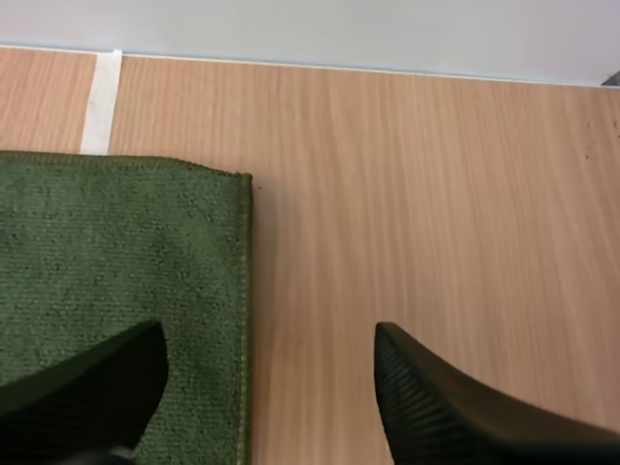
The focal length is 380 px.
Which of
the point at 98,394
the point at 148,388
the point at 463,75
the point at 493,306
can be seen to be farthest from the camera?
the point at 463,75

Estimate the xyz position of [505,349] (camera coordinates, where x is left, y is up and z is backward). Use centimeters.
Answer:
(-8.5, -5.1, -16.6)

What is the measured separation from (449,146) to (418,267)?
64 millimetres

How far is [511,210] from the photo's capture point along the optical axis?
182mm

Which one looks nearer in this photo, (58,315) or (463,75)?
(58,315)

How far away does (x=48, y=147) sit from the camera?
166 mm

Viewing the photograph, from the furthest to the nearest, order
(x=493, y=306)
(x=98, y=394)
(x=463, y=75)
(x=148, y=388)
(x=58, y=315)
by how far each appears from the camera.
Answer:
(x=463, y=75) > (x=493, y=306) > (x=58, y=315) > (x=148, y=388) > (x=98, y=394)

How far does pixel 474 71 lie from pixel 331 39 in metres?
0.079

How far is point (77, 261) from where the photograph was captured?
0.509 feet

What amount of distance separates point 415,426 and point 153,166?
14.7cm

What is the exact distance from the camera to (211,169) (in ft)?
0.555

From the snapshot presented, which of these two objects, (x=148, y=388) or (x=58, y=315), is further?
(x=58, y=315)

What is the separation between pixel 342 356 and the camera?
159mm

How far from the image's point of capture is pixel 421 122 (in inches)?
7.40

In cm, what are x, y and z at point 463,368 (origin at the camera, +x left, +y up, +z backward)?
(-6.5, -5.8, -16.3)

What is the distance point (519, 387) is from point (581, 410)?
0.029 m

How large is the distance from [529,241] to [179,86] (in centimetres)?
18.4

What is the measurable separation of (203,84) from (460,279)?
15.3 centimetres

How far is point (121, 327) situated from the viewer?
0.497 feet

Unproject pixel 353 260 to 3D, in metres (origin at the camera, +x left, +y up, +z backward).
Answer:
(-0.017, -0.011, -0.169)

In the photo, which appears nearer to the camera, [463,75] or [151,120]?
[151,120]

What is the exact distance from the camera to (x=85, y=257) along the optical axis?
0.511 feet

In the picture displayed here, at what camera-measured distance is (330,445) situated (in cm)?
15.0
